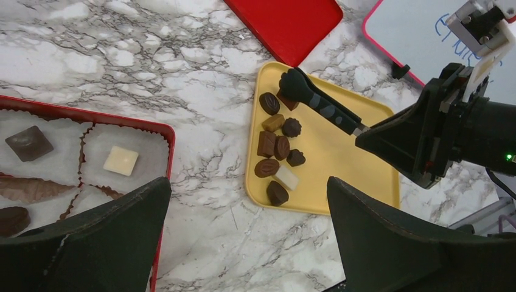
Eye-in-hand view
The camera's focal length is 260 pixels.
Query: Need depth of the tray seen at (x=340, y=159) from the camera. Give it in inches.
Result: 17.5
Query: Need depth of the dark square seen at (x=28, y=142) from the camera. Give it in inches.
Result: 9.6
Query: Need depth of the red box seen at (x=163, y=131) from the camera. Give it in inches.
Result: 11.3
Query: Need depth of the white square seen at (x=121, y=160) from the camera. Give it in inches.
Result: 11.0
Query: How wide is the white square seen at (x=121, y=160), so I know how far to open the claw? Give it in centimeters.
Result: 2.7
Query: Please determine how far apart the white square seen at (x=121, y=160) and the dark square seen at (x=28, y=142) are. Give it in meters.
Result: 0.080
